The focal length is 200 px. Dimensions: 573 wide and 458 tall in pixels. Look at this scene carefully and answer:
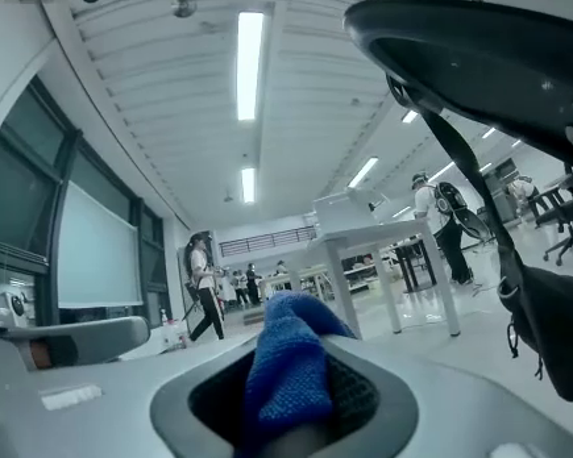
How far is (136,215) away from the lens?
2.853 metres

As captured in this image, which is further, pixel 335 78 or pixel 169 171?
pixel 169 171

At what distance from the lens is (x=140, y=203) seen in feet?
9.609

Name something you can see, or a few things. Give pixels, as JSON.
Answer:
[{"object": "blue fabric", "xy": [290, 381]}]

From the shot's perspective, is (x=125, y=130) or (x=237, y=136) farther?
(x=237, y=136)

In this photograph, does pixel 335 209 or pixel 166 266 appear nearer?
pixel 335 209

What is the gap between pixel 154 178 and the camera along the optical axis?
2868 mm

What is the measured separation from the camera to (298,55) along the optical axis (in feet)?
5.916

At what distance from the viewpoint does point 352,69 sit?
2.031 meters

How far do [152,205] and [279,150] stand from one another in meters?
2.507

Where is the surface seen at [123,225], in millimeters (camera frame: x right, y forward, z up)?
(-2362, 2443, 74)

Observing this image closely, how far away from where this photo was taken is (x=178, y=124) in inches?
88.08

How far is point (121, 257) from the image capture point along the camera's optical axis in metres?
2.282

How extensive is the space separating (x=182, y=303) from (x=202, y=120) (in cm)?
293.3

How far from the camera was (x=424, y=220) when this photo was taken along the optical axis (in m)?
1.042

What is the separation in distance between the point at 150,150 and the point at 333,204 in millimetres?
2773

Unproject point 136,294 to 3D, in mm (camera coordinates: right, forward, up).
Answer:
(-2176, 2415, -915)

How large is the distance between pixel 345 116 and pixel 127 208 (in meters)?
3.638
